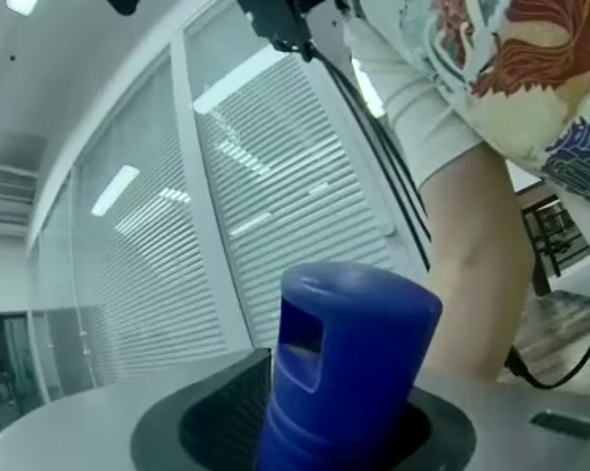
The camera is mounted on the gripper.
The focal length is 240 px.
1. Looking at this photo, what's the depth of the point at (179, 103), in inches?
32.6 in
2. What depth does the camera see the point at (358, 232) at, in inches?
20.5 in
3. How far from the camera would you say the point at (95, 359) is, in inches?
42.4 in
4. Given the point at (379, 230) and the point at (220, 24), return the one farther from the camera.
the point at (220, 24)
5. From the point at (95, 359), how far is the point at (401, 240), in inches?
66.7 in
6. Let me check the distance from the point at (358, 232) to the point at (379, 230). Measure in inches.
1.8 in
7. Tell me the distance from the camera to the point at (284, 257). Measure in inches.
23.3 in
